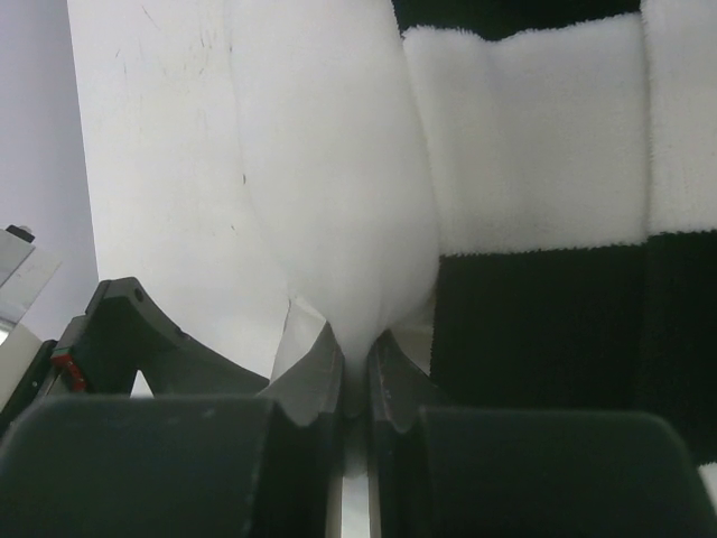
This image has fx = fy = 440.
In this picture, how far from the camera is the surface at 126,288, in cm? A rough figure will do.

Looks like 22 cm.

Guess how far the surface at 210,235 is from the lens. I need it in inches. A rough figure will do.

Approximately 20 in.

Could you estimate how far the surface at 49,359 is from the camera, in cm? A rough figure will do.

The camera is 18 cm from the surface at 49,359.

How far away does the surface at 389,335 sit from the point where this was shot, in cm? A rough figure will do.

12 cm or so.

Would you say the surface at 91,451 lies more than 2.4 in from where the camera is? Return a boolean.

false

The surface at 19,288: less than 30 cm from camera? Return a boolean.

true

